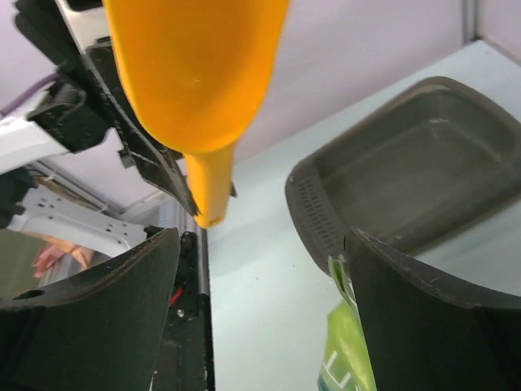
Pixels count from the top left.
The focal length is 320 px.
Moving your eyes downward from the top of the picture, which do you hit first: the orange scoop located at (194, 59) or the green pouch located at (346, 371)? the orange scoop
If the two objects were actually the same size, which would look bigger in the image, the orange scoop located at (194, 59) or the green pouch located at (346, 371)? the orange scoop
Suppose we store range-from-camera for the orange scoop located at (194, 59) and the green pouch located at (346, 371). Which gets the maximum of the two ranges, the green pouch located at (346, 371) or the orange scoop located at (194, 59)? the green pouch
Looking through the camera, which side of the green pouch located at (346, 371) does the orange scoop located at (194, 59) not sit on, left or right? right
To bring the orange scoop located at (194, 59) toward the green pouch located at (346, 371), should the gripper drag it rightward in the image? yes
